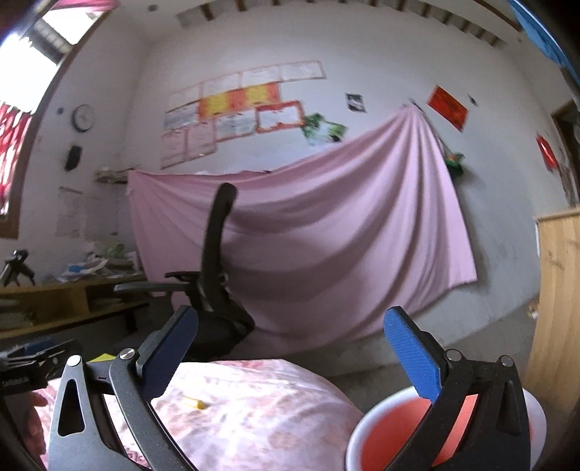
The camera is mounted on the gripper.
Report the depth value at pixel (299, 176). [metres]
Answer: 1.095 m.
What depth would a depth sensor at the camera report for pixel (203, 197) (metres)?
Answer: 1.097 m.
Looking at this photo, what's the depth of pixel (427, 218) (metres)?
Answer: 1.022 m.
Estimate the camera's range to pixel (293, 144). [metres]
Answer: 1.168 m.
Could you estimate how far pixel (350, 158) is from the camera (metres)?
Answer: 1.099 m.
For pixel (320, 69) and pixel (235, 348), which is farther from the camera?
Answer: Pixel (320, 69).
